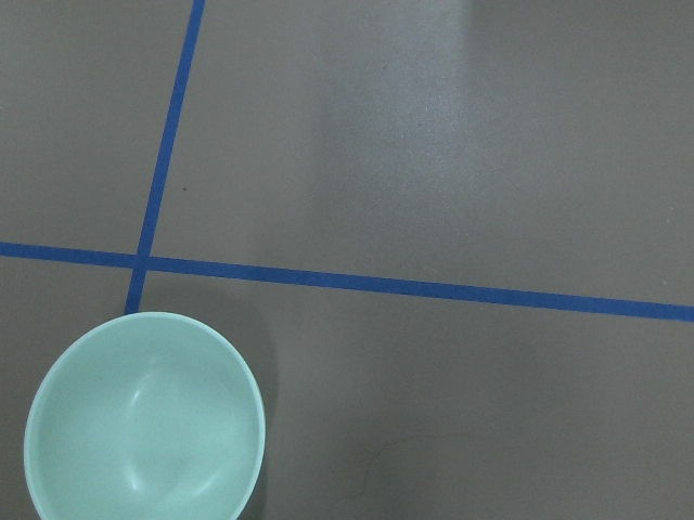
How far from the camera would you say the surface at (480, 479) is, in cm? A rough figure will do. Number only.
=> 31
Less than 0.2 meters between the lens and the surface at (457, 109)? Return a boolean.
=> False
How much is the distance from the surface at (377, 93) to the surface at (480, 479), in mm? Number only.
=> 273
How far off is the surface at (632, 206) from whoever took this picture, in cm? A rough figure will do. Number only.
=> 34
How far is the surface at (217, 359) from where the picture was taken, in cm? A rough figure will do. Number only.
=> 30
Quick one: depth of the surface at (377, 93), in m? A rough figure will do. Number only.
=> 0.37
